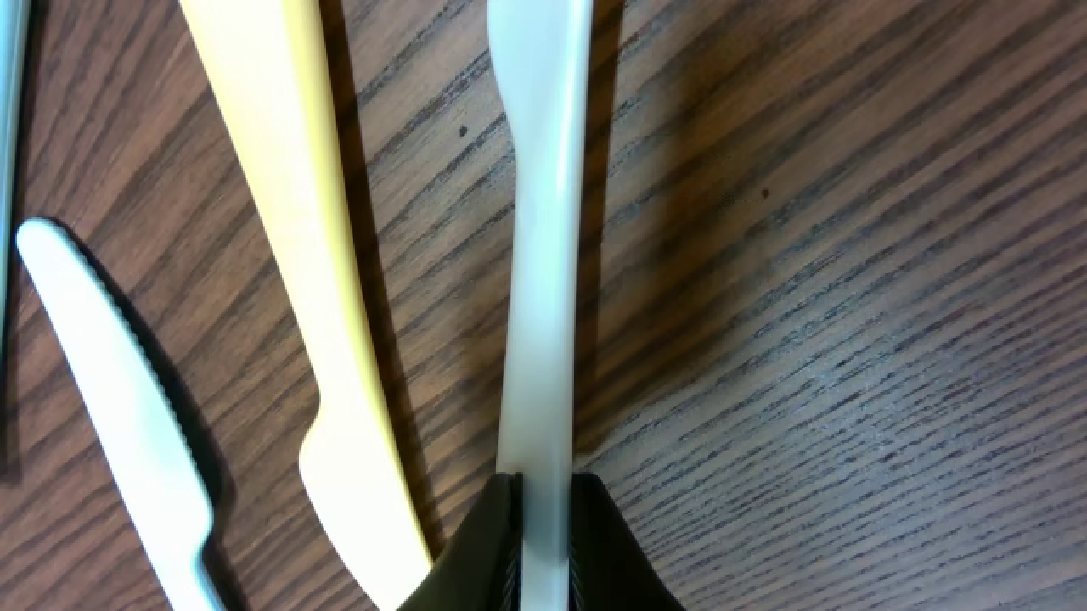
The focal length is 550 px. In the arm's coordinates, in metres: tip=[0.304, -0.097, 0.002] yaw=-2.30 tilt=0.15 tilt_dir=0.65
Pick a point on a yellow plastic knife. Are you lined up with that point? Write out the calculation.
Yellow plastic knife: at (291, 221)
Spot straight below the gripper: (541, 489)
Error right in the image ≈ -0.041 m
Error up in the image ≈ 0.047 m
Image right, in the arm's axes = (cos(yaw), sin(yaw)) = (cos(-2.30), sin(-2.30)) = (-0.666, -0.746)
Image up, in the arm's axes = (-sin(yaw), cos(yaw)) = (0.746, -0.666)
Move = error right × image right + error up × image up = -0.041 × (-0.666, -0.746) + 0.047 × (0.746, -0.666) = (0.062, -0.001) m
New position = tip + move = (0.304, -0.097) + (0.062, -0.001) = (0.366, -0.098) m
Distance to move = √(0.062² + (-0.001)²) = 0.062 m
Lined up (within 0.02 m)? 0.062 ≥ 0.02, so no
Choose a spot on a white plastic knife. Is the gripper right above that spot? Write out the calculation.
White plastic knife: at (544, 255)
Spot straight below the gripper: (541, 489)
Error right in the image ≈ 0.000 m
Error up in the image ≈ 0.042 m
Image right, in the arm's axes = (cos(yaw), sin(yaw)) = (cos(-2.30), sin(-2.30)) = (-0.666, -0.746)
Image up, in the arm's axes = (-sin(yaw), cos(yaw)) = (0.746, -0.666)
Move = error right × image right + error up × image up = 0.000 × (-0.666, -0.746) + 0.042 × (0.746, -0.666) = (0.031, -0.028) m
New position = tip + move = (0.304, -0.097) + (0.031, -0.028) = (0.335, -0.125) m
Distance to move = √(0.031² + (-0.028)²) = 0.042 m
Lined up (within 0.02 m)? 0.042 ≥ 0.02, so no
